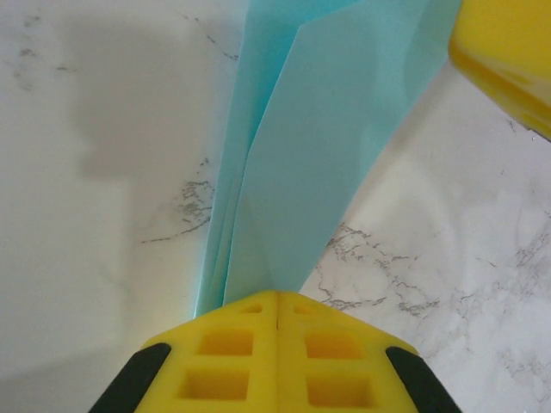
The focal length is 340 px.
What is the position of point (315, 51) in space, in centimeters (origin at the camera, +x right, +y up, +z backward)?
(1.2, 4.4, -9.5)

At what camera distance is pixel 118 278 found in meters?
0.070

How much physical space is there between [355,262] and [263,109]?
2.29 inches

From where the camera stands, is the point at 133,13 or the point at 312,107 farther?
the point at 312,107

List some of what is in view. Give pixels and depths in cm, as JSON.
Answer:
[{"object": "marble table", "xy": [103, 259], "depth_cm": 6.8}, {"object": "teal paper", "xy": [319, 163], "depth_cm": 10.0}]

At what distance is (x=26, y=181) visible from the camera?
59mm

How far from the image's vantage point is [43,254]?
6.2 centimetres

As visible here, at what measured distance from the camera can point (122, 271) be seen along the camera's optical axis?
71 millimetres

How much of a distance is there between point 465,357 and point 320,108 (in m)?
0.154

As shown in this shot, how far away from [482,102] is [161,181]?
0.141 m

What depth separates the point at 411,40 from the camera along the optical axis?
0.119 meters

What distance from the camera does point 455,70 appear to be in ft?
0.426

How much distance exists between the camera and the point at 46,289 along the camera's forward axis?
6.3 cm

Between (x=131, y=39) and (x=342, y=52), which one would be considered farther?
(x=342, y=52)

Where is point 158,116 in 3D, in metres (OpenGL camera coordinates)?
(-0.024, 0.019, -0.070)

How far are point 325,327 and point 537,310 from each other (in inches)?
9.10

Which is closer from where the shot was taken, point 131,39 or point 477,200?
point 131,39

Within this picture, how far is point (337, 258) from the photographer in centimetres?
10.7
